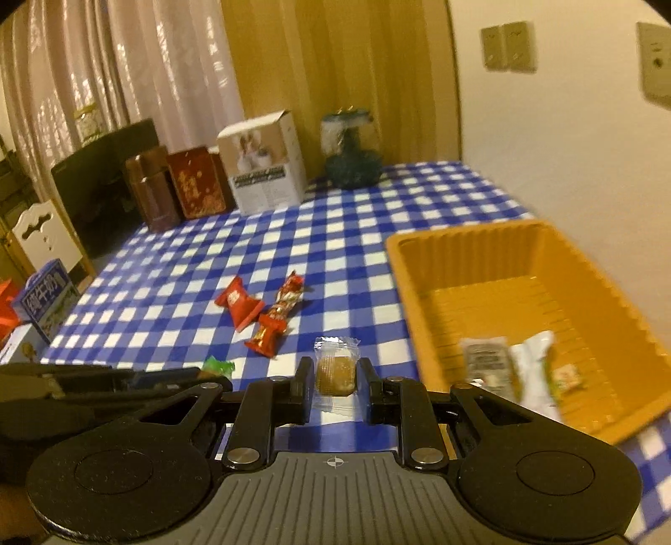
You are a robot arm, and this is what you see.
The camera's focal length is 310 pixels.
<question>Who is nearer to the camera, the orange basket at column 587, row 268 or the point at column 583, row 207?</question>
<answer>orange basket at column 587, row 268</answer>
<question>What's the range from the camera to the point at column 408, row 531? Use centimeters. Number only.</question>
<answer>3.8</answer>
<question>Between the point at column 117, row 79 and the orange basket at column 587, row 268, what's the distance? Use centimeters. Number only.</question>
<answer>197.5</answer>
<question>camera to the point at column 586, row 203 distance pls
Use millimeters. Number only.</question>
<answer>314</answer>
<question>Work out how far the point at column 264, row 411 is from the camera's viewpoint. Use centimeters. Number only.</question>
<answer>7.5</answer>
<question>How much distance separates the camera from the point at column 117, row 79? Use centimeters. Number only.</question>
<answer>108.2</answer>
